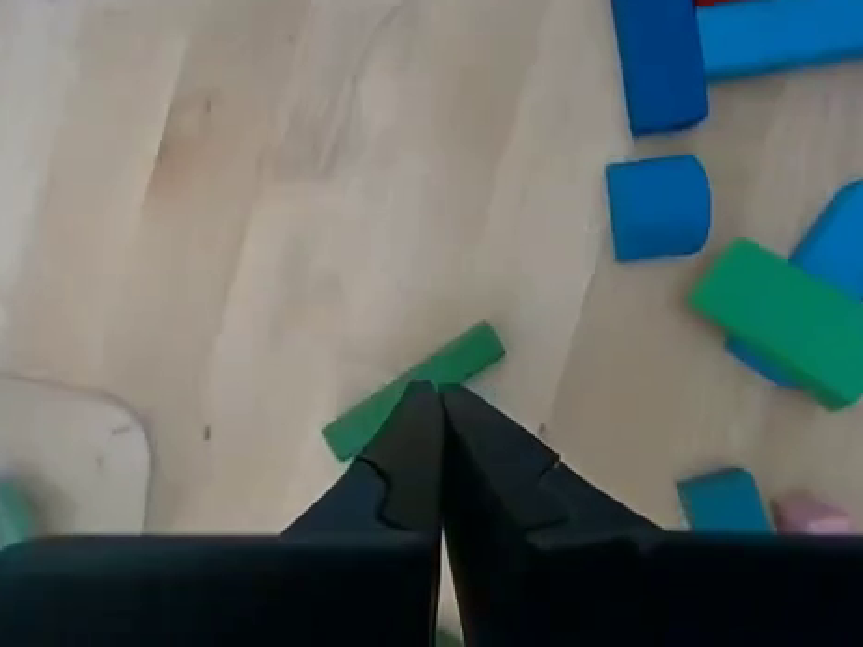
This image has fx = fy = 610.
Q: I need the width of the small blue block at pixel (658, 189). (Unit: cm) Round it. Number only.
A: 3
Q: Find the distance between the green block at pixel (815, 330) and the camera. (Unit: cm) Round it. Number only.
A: 20
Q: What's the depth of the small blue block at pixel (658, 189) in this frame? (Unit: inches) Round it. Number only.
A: 9
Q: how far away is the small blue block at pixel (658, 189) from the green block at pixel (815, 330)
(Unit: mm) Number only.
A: 70
